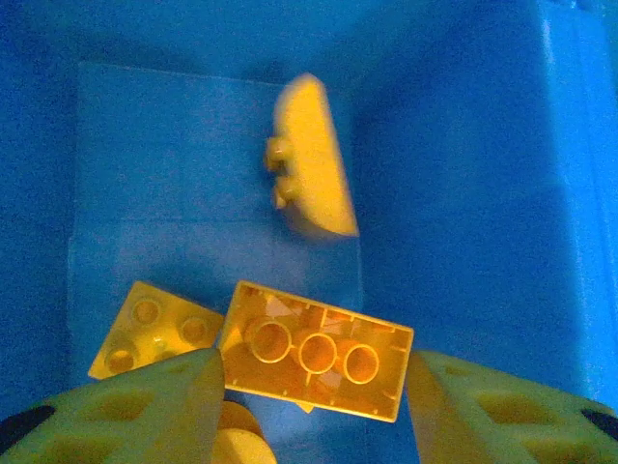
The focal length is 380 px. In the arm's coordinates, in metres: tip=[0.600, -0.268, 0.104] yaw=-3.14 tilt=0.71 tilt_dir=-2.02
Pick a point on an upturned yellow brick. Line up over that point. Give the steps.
Upturned yellow brick: at (319, 354)
Spot straight below the gripper: (287, 354)
Error right in the image ≈ 0.011 m
Error up in the image ≈ -0.001 m
Image right, in the arm's axes = (cos(yaw), sin(yaw)) = (cos(-3.14), sin(-3.14)) = (-1.000, -0.002)
Image up, in the arm's axes = (-sin(yaw), cos(yaw)) = (0.002, -1.000)
Move = error right * image right + error up * image up = 0.011 * (-1.000, -0.002) + (-0.001) * (0.002, -1.000) = (-0.011, 0.001) m
Goal = tip + move = (0.600, -0.268) + (-0.011, 0.001) = (0.589, -0.267) m
Distance to move = sqrt((-0.011)^2 + 0.001^2) = 0.011 m
Lined up before the move (within 0.02 m)? 0.011 < 0.02, so yes
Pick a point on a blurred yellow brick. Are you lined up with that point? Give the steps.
Blurred yellow brick: at (309, 159)
Spot straight below the gripper: (287, 354)
Error right in the image ≈ 0.015 m
Error up in the image ≈ 0.072 m
Image right, in the arm's axes = (cos(yaw), sin(yaw)) = (cos(-3.14), sin(-3.14)) = (-1.000, -0.002)
Image up, in the arm's axes = (-sin(yaw), cos(yaw)) = (0.002, -1.000)
Move = error right * image right + error up * image up = 0.015 * (-1.000, -0.002) + 0.072 * (0.002, -1.000) = (-0.015, -0.072) m
Goal = tip + move = (0.600, -0.268) + (-0.015, -0.072) = (0.585, -0.340) m
Distance to move = sqrt((-0.015)^2 + (-0.072)^2) = 0.074 m
Lined up (within 0.02 m)? 0.074 >= 0.02, so no
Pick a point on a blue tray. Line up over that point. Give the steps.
Blue tray: at (484, 144)
Spot straight below the gripper: (287, 354)
Error right in the image ≈ 0.049 m
Error up in the image ≈ 0.062 m
Image right, in the arm's axes = (cos(yaw), sin(yaw)) = (cos(-3.14), sin(-3.14)) = (-1.000, -0.002)
Image up, in the arm's axes = (-sin(yaw), cos(yaw)) = (0.002, -1.000)
Move = error right * image right + error up * image up = 0.049 * (-1.000, -0.002) + 0.062 * (0.002, -1.000) = (-0.049, -0.062) m
Goal = tip + move = (0.600, -0.268) + (-0.049, -0.062) = (0.551, -0.330) m
Distance to move = sqrt((-0.049)^2 + (-0.062)^2) = 0.079 m
Lined up before the move (within 0.02 m)? 0.079 >= 0.02, so no
